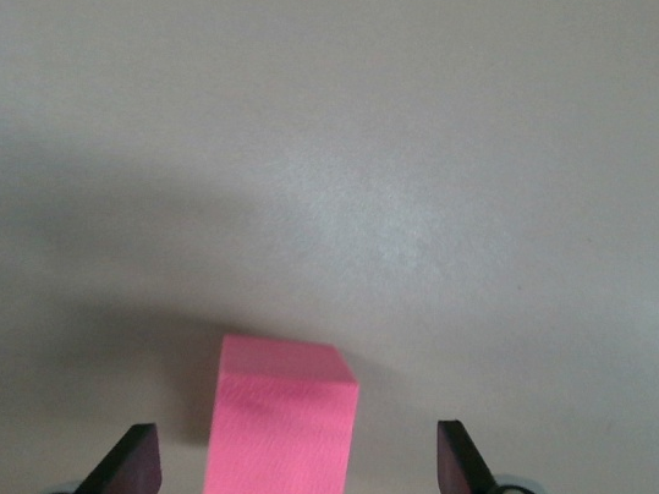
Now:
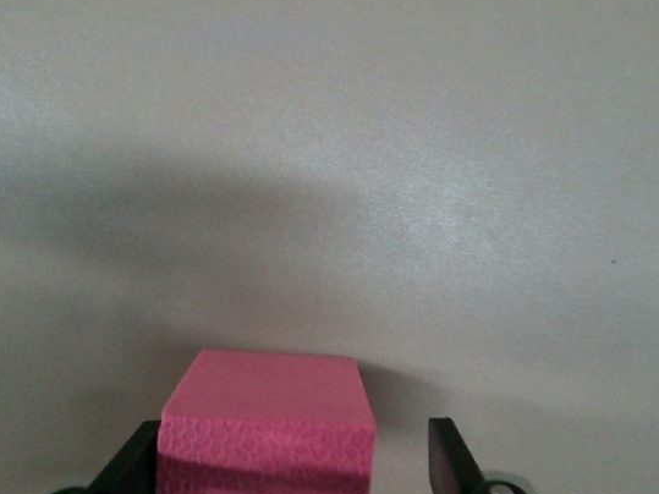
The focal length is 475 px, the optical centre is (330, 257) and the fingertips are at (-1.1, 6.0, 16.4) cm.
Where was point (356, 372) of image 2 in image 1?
[341, 356]
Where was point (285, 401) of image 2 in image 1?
[297, 370]
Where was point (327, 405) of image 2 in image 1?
[327, 374]
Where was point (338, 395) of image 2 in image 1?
[332, 369]
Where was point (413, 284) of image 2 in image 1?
[383, 295]
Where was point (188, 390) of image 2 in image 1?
[232, 359]
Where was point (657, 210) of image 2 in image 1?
[549, 254]
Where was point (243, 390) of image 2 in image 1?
[267, 362]
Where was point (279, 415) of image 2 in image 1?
[297, 378]
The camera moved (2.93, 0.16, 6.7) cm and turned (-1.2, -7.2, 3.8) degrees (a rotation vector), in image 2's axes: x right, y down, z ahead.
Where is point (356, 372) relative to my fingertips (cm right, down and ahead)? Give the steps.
Match in image 1: (341, 356)
Lens distortion: small
Without the rotation = (341, 356) rotated by (1.2, 7.2, -3.8) degrees = (407, 344)
Shift in x = 407 - 356 = 51 px
Pixels from centre = 407 - 330 = 77 px
Depth = (focal length * move right - pixels from centre * move ahead) / shift = (475 * 2.93 - 77 * 6.7) / 51 = (1391.75 - 515.9) / 51 = 875.85 / 51 = 17.2 cm
Right of the camera = (x - centre x) * depth / focal length = (356 - 330) * 17.2 / 475 = 0.9 cm
Down from the camera = (y - centre y) * depth / focal length = (372 - 257) * 17.2 / 475 = 4.2 cm
Offset = (right, down, depth) - fingertips = (0.9, 4.2, 17.2) - (-1.1, 6.0, 16.4) = (2.0, -1.8, 0.8) cm
Would closing now pinch that exact spot? maybe
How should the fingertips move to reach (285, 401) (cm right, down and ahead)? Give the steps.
Match in image 1: (297, 370)
Lens distortion: small
Without the rotation = (297, 370) rotated by (1.2, 7.2, -3.8) degrees = (364, 360)
Shift in x = 364 - 285 = 79 px
Pixels from centre = 364 - 330 = 34 px
Depth = (focal length * move right - pixels from centre * move ahead) / shift = (475 * 2.93 - 34 * 6.7) / 79 = (1391.75 - 227.8) / 79 = 1163.95 / 79 = 14.7 cm
Right of the camera = (x - centre x) * depth / focal length = (285 - 330) * 14.7 / 475 = -1.4 cm
Down from the camera = (y - centre y) * depth / focal length = (401 - 257) * 14.7 / 475 = 4.5 cm
Offset = (right, down, depth) - fingertips = (-1.4, 4.5, 14.7) - (-1.1, 6.0, 16.4) = (-0.3, -1.5, -1.7) cm
Would closing now pinch that exact spot? maybe
